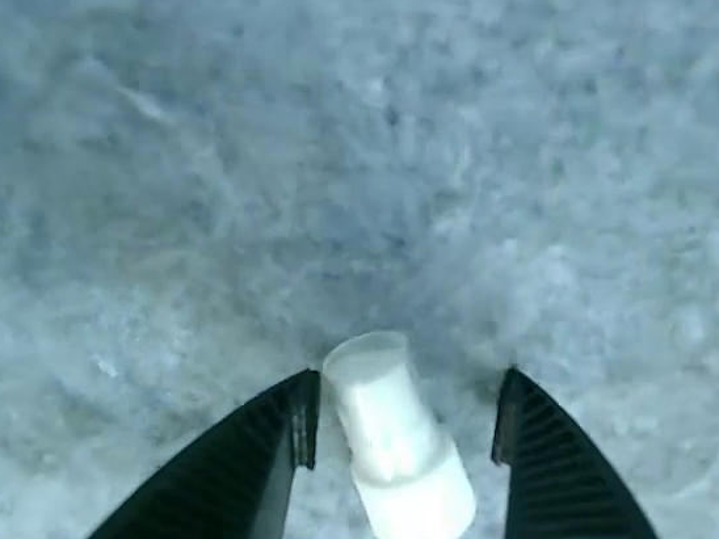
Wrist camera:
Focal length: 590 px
depth at the spot at pixel x=218, y=395 (millimeters) = 136
measured distance the spot at pixel x=194, y=137 to the spot at pixel x=392, y=354 (millimeters) = 56
the spot at pixel x=64, y=133 depth estimate (millimeters) = 116
the spot at pixel x=194, y=137 z-depth (millimeters) = 112
the spot at pixel x=423, y=491 distance to camera (millimeters) = 115
